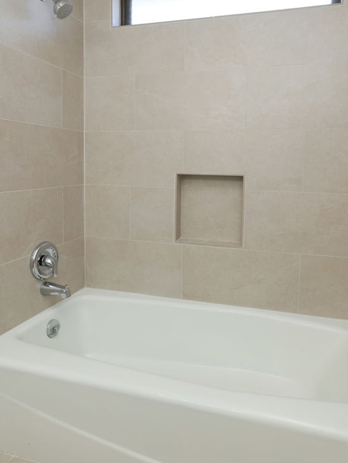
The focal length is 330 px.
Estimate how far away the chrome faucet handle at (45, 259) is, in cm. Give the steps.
Opposite edges: (44, 241), (44, 280)
Actual span ≈ 20.3 cm
Span in the image = 280 - 241 = 39 px
Depth = focal length · actual span / span in the image = 330 · 20.3 / 39 = 171.8 cm
